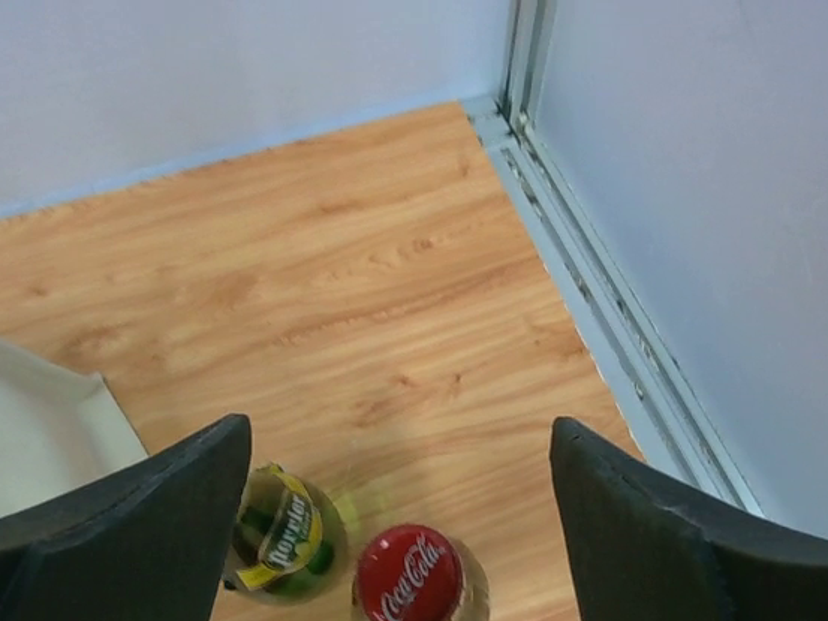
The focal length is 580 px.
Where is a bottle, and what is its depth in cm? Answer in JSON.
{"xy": [286, 549], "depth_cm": 26.5}
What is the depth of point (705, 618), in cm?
7.0
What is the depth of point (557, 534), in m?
0.381
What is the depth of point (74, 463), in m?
0.325
